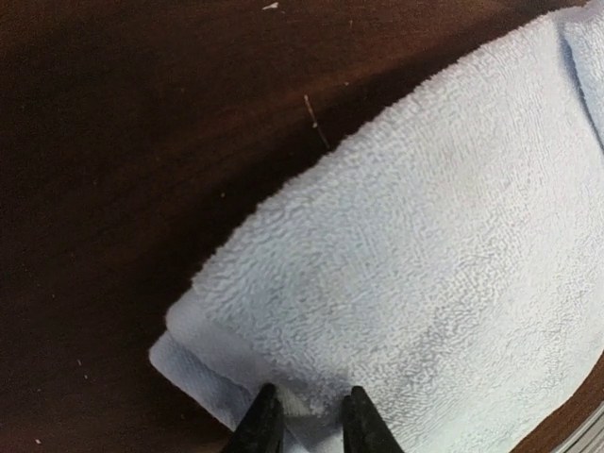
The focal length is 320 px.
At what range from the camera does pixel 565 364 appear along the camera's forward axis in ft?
0.38

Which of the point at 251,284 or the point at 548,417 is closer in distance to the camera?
the point at 251,284

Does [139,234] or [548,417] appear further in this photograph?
[548,417]

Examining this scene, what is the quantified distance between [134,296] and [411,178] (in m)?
0.09

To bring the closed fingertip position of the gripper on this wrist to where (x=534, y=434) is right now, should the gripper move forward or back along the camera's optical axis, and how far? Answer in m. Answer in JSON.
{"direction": "forward", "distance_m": 0.043}

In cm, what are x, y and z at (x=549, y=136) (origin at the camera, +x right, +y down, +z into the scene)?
(10.3, -4.3, 10.5)

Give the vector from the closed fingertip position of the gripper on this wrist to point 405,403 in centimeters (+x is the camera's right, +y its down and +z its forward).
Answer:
(3.2, 0.6, 0.4)

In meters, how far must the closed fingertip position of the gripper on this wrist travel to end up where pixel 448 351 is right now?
0.05

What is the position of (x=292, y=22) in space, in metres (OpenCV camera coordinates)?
(-0.006, -0.070, 0.088)

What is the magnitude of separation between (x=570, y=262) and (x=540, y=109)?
71mm

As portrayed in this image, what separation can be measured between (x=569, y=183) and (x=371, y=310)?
11.0cm

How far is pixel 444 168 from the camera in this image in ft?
0.32

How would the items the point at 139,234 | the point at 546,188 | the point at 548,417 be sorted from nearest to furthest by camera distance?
the point at 139,234, the point at 546,188, the point at 548,417

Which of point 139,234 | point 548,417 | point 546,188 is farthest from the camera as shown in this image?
point 548,417

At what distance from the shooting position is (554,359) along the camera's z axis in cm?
11.5

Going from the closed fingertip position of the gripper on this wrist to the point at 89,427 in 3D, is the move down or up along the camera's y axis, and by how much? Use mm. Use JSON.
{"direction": "down", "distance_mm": 21}

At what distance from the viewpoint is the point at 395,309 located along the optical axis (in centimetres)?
9.5

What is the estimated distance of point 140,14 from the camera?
0.255 feet

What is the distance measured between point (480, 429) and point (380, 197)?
0.365 ft

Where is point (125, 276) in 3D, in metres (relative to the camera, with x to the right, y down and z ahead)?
(-0.057, 0.012, 0.086)

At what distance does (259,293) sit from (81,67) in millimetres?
95

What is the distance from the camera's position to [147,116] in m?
0.08

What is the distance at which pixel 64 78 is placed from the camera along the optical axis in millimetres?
75

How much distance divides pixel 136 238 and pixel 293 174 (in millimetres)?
52

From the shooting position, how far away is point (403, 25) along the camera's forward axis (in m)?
0.10

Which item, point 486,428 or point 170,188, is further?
point 486,428

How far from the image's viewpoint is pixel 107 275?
0.09 m
